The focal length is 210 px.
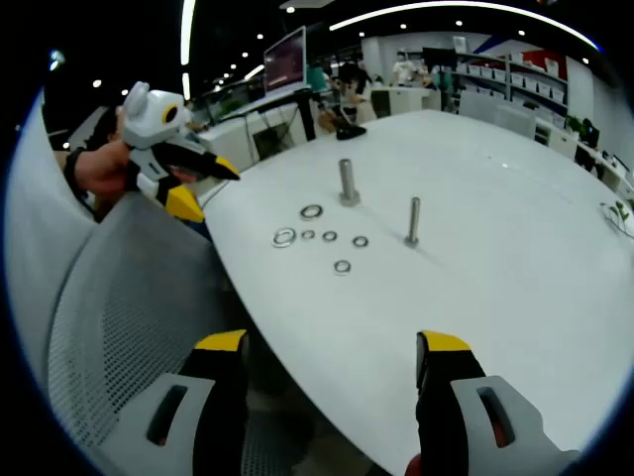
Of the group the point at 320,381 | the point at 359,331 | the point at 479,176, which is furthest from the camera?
the point at 479,176

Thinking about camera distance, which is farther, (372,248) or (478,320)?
(372,248)

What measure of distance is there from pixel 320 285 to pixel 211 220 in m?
0.277

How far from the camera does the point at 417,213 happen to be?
0.201m

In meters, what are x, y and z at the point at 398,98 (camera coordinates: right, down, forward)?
(1.099, -2.119, 2.441)

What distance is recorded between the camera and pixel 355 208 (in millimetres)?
302

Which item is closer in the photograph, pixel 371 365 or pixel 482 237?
pixel 371 365

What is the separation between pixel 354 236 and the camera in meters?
0.260

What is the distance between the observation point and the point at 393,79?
285.5 centimetres

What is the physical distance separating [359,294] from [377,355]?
0.065m

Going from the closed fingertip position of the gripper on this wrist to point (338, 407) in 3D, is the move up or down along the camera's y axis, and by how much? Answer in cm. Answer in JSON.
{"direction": "down", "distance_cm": 6.5}

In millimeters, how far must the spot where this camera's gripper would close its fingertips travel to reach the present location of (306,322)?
66

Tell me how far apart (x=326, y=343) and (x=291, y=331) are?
35 millimetres

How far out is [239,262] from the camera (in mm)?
264

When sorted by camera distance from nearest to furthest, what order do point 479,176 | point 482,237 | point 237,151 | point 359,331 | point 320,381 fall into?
1. point 320,381
2. point 359,331
3. point 482,237
4. point 479,176
5. point 237,151

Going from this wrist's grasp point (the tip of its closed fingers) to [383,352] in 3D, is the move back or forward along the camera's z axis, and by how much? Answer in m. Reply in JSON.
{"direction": "forward", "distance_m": 0.026}

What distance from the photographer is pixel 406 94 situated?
2308mm

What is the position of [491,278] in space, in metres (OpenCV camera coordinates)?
(0.181, 0.039, 0.172)

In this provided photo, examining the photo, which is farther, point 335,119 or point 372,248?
point 335,119

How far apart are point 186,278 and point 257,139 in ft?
7.760

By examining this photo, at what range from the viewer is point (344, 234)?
0.266m

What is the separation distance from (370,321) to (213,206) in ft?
1.308

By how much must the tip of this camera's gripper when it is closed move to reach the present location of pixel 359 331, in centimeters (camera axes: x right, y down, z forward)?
(2.6, 1.7, 4.5)

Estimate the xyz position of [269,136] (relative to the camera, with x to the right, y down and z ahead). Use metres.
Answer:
(-0.651, -1.260, 2.226)

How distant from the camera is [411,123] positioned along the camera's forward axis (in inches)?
25.71

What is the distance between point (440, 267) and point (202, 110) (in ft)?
18.557

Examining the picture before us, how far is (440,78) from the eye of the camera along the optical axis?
2.070 m
